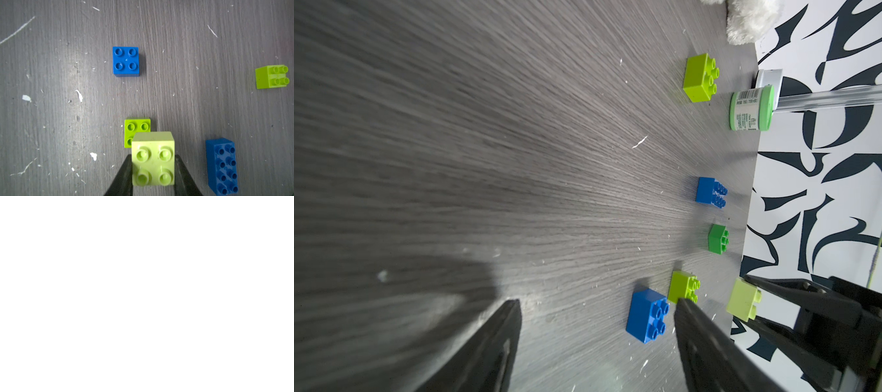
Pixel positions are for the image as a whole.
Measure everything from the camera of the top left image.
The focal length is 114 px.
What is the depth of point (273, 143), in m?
0.186
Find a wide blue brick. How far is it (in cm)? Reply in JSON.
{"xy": [222, 165], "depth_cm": 15.1}
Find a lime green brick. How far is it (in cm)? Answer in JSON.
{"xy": [133, 128], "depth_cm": 13.7}
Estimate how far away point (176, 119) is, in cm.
16.5
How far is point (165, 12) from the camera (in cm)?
17.0
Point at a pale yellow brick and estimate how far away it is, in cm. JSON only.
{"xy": [153, 158], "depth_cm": 8.2}
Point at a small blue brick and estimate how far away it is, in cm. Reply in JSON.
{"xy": [126, 61], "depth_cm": 14.0}
